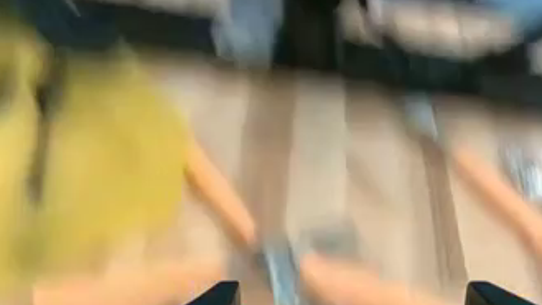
Query: What's the depth to the surface at column 180, row 274?
Result: Maybe 32.6cm.
Query: Find the distance between the surface at column 439, row 254 and the camera.
Result: The surface at column 439, row 254 sits about 36.9cm away.
Query: How far does the surface at column 269, row 117 lie from the point of view of this shot?
Result: Estimated at 45.9cm.
Query: Depth reading at the surface at column 18, row 284?
Result: Roughly 31.5cm.
